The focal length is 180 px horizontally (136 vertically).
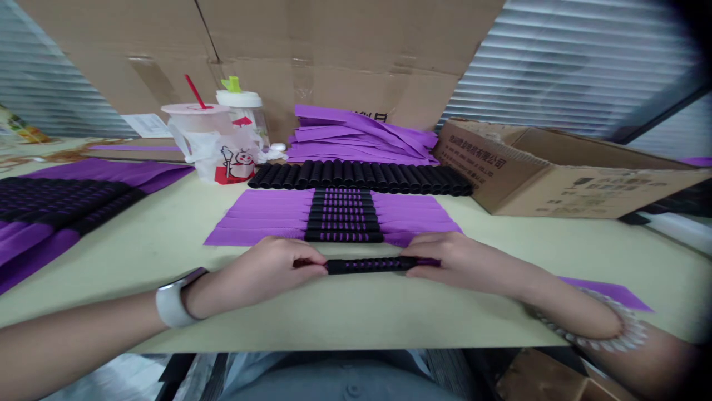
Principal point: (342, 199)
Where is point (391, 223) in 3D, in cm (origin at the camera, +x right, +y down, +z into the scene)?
(8.2, 5.3, 29.2)

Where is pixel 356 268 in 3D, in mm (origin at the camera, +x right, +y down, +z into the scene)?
(18, 112, 215)

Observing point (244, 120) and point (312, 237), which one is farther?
point (244, 120)

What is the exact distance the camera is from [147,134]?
1.756 ft

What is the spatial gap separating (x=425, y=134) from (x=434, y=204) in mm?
315

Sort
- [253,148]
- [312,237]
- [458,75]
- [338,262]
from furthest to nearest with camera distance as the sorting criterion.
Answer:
[458,75] > [253,148] > [312,237] > [338,262]

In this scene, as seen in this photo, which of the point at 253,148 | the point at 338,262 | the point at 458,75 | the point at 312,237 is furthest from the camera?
the point at 458,75

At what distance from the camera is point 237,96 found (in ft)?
1.201

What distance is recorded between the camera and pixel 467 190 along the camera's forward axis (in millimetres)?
393

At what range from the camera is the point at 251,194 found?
349 millimetres

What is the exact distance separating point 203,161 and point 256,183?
0.101 m

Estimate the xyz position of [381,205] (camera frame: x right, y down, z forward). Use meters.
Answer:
(0.076, 0.014, 0.332)

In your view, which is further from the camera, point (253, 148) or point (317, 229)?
point (253, 148)

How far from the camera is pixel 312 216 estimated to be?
0.952ft

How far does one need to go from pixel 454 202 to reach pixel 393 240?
0.217 metres

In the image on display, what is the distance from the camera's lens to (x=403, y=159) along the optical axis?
496 millimetres

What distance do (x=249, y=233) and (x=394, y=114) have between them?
0.537 metres

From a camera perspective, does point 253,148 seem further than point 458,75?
No

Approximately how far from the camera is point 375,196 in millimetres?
354

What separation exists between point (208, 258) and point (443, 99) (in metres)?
0.686

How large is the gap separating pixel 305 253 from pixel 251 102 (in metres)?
0.434

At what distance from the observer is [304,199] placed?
1.071 ft

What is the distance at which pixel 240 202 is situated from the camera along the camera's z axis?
0.323 meters
